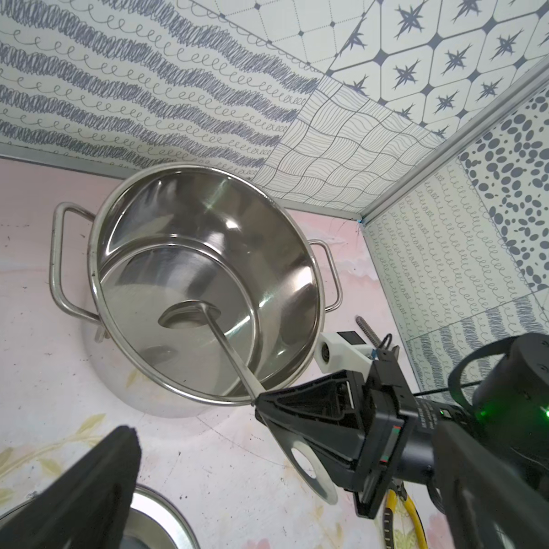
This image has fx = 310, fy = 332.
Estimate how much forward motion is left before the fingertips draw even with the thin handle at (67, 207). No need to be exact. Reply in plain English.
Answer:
Projected onto the approach axis, the distance from the fingertips to the thin handle at (67, 207) comes to 0.20 m.
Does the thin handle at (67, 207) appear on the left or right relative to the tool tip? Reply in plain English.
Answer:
For alignment with the thin handle at (67, 207), the direction of travel is left.
